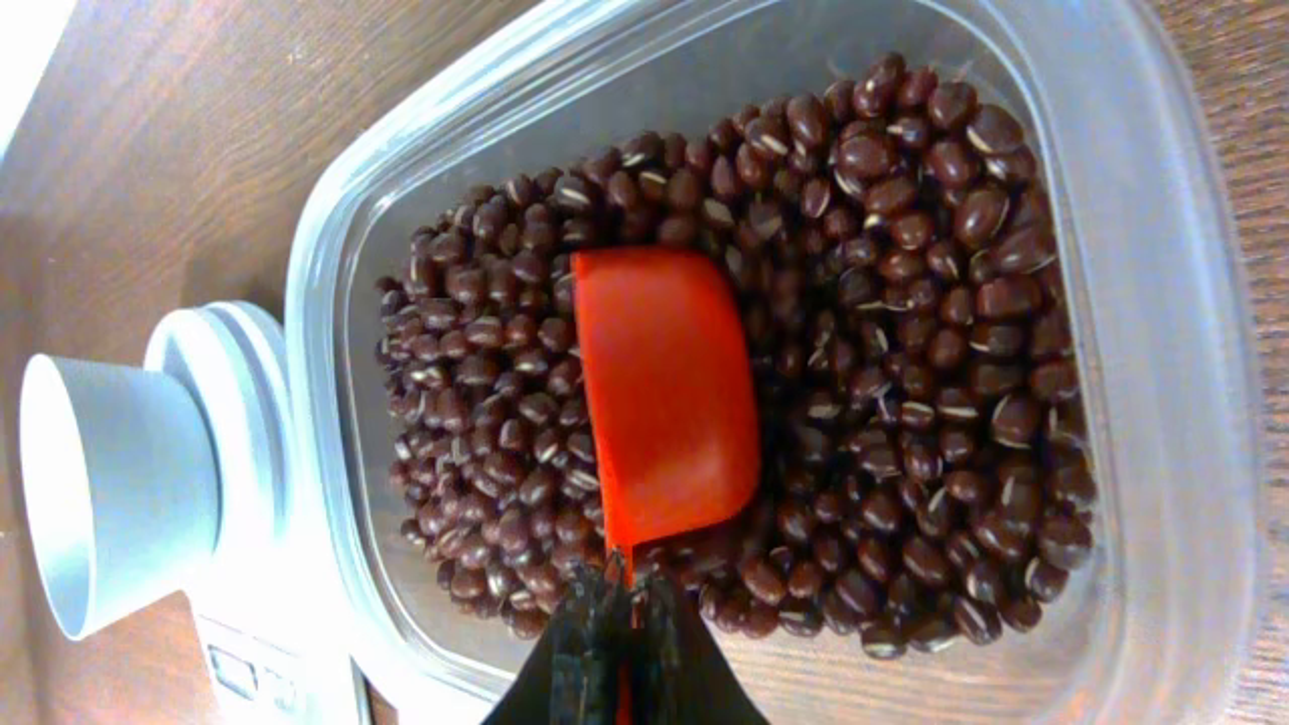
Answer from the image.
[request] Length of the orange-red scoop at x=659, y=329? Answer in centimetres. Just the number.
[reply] 4.7
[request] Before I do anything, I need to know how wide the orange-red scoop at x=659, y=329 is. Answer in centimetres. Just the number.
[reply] 2.5
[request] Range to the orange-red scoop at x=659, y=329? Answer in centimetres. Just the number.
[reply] 10.2
